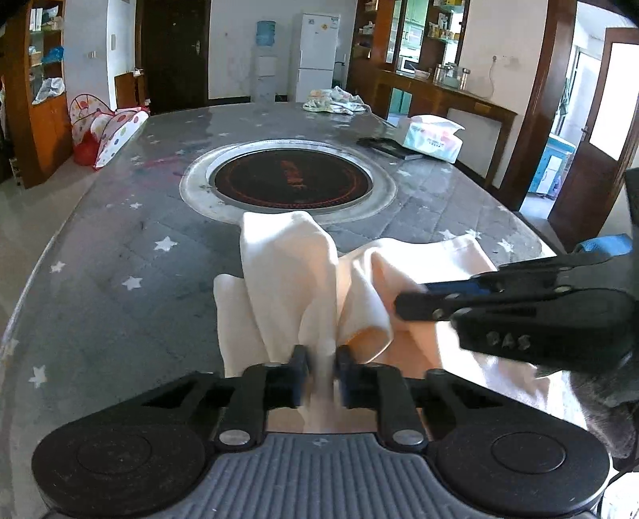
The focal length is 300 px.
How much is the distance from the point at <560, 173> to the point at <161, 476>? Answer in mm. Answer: 3535
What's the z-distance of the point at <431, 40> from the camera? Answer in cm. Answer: 212.9
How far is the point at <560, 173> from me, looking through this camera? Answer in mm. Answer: 2209
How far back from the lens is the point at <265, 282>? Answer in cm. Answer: 21.0
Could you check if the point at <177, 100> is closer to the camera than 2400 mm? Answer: No
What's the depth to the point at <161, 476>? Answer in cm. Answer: 4.2
